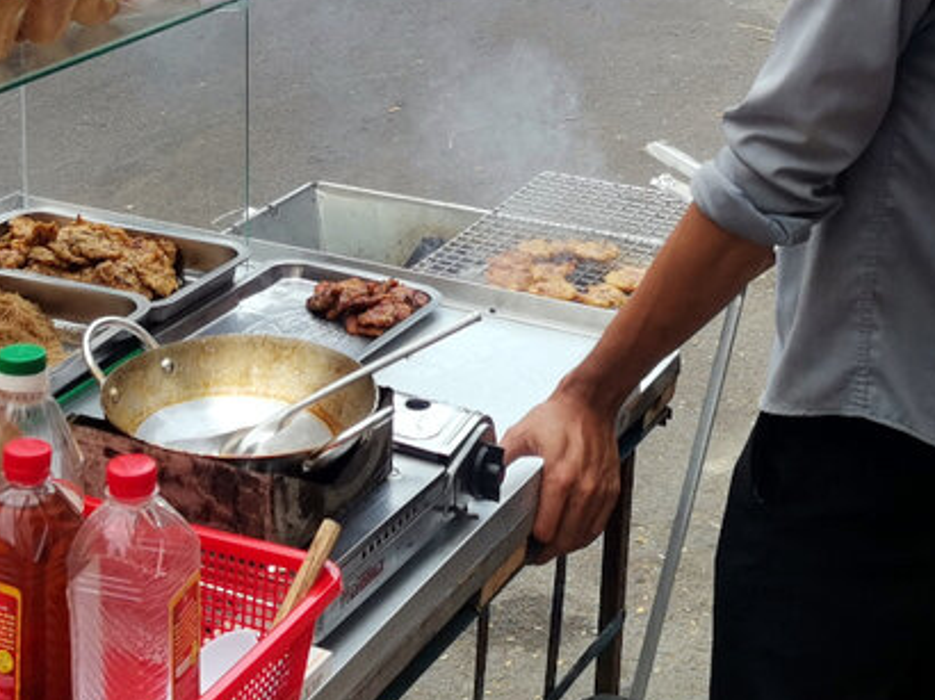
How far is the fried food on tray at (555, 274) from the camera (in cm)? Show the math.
Opposite edges: (494, 256), (637, 285)
Actual span ≈ 22.5 cm
Span in the image = √((637 - 494)² + (285 - 256)²) = 146 px
Focal length ≈ 1880 px
Distance = focal length × actual span / span in the image = 1880 × 22.5 / 146 = 289.7 cm
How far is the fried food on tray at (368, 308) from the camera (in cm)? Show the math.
Opposite edges: (306, 298), (429, 306)
Actual span ≈ 17.3 cm
Span in the image = √((429 - 306)² + (306 - 298)²) = 123 px
Distance = focal length × actual span / span in the image = 1880 × 17.3 / 123 = 264.4 cm
